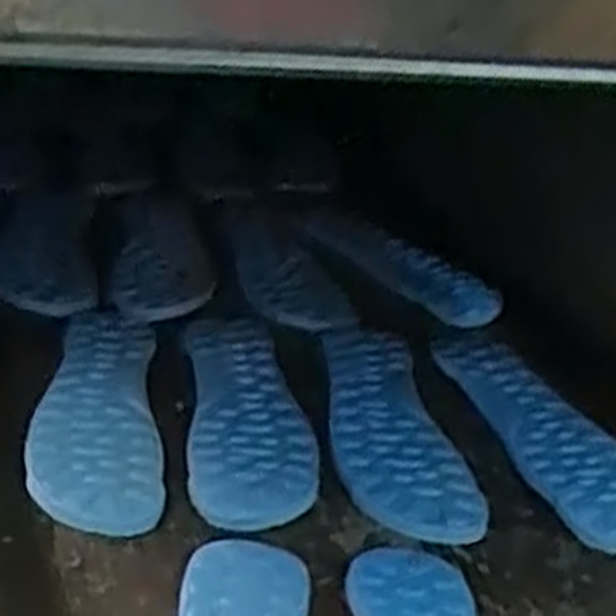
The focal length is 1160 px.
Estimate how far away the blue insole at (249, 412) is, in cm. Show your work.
Edges: (245, 317), (253, 531)
True size: about 14.3 cm
Size in the image = sqrt((253 - 245)^2 + (531 - 317)^2) = 214 px
Distance from the camera = focal length * true size / size in the image = 1160 * 14.3 / 214 = 77.5 cm
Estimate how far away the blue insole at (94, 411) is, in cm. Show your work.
Edges: (89, 311), (98, 535)
True size: about 14.7 cm
Size in the image = sqrt((98 - 89)^2 + (535 - 311)^2) = 224 px
Distance from the camera = focal length * true size / size in the image = 1160 * 14.7 / 224 = 76.1 cm
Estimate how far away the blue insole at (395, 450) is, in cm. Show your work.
Edges: (338, 329), (451, 546)
True size: about 16.8 cm
Size in the image = sqrt((451 - 338)^2 + (546 - 329)^2) = 245 px
Distance from the camera = focal length * true size / size in the image = 1160 * 16.8 / 245 = 79.5 cm
